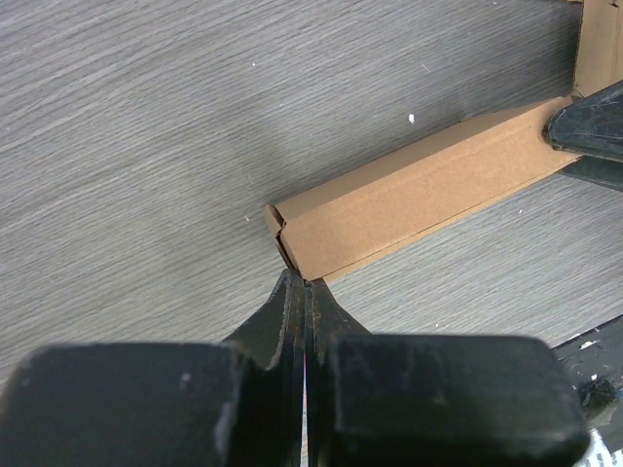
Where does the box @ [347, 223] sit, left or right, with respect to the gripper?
right
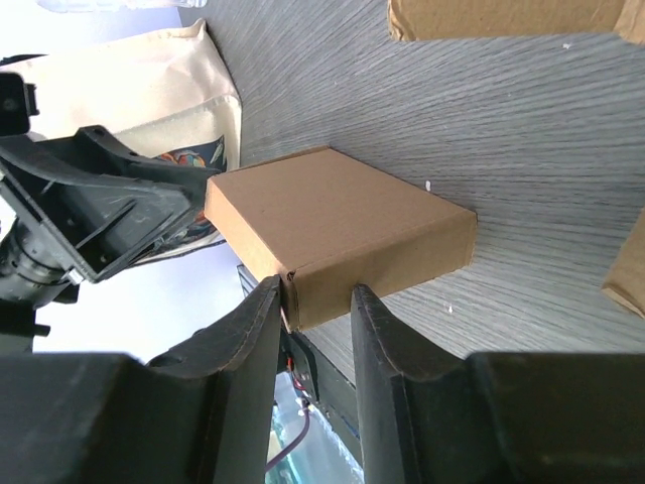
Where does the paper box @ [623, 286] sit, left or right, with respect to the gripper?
right
